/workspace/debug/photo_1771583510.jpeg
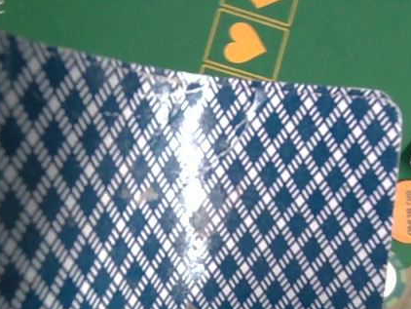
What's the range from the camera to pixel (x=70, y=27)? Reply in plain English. Looks like 28.4cm.
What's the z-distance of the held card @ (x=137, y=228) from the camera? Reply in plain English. About 4.8cm.
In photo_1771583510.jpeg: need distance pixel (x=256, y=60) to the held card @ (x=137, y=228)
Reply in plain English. Straight line: 26.2cm.
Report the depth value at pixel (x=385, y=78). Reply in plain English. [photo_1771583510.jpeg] About 30.0cm.
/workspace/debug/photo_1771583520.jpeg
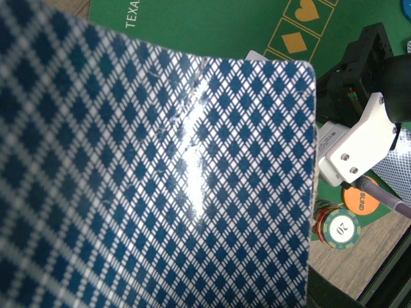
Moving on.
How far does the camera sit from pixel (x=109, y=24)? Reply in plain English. Looks like 28.8cm.
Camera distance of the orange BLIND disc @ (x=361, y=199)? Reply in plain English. I'd estimate 30.2cm.
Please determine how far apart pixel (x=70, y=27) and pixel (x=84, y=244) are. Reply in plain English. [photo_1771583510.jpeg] Just about 27.3cm.
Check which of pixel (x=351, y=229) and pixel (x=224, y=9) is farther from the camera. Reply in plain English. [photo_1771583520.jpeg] Pixel (x=224, y=9), I'd say.
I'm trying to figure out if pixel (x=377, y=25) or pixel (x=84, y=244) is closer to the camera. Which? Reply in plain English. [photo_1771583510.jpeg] Pixel (x=84, y=244) is nearer.
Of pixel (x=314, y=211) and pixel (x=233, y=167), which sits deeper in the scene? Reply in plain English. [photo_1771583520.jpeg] Pixel (x=314, y=211), I'd say.
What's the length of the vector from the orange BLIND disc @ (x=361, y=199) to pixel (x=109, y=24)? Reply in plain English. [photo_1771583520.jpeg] Around 36.4cm, point to point.
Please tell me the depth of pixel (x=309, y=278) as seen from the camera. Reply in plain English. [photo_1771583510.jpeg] I'd estimate 4.8cm.
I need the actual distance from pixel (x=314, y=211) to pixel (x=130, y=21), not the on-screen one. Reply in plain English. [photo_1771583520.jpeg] Just about 29.6cm.
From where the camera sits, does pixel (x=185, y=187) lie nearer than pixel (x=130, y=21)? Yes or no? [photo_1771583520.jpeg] yes
